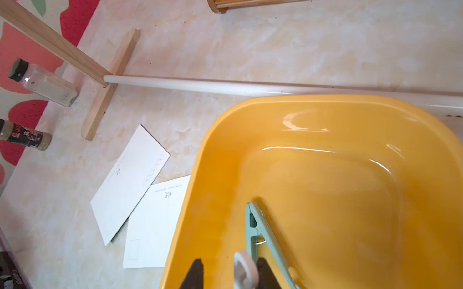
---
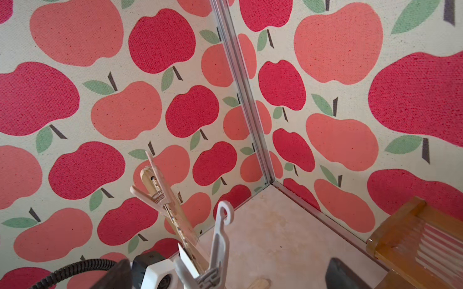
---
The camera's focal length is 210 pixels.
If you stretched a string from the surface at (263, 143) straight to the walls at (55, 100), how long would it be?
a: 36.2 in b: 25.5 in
b
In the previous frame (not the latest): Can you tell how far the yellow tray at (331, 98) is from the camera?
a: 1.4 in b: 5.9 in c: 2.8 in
b
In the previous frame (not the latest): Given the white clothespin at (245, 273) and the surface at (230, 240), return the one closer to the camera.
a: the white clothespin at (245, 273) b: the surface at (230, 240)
a
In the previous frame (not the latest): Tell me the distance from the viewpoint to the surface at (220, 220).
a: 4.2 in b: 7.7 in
b
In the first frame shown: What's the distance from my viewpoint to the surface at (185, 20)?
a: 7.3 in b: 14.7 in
b
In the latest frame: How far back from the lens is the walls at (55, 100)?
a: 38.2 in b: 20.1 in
b
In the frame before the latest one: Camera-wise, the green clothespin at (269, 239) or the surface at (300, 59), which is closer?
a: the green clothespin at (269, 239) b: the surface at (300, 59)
a
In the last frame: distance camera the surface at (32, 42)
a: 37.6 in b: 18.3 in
b
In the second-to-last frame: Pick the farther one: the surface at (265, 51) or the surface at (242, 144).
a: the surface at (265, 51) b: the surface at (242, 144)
a
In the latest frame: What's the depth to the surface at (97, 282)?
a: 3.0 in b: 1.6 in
a
